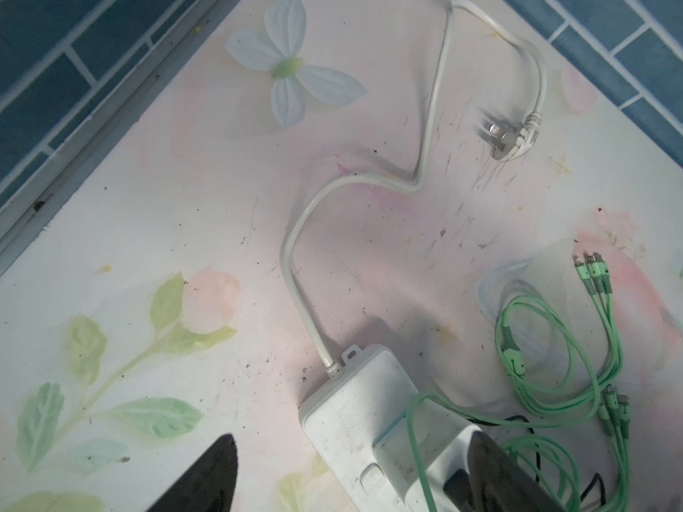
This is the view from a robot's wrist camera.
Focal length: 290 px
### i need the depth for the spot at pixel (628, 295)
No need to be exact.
299 mm

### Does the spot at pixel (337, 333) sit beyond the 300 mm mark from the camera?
no

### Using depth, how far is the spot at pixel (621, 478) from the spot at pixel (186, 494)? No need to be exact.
390 mm

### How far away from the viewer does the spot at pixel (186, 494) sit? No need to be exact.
65 mm

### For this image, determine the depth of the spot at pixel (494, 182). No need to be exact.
287 mm

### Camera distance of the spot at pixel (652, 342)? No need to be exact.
295 mm

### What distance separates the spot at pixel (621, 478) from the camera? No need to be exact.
253 mm

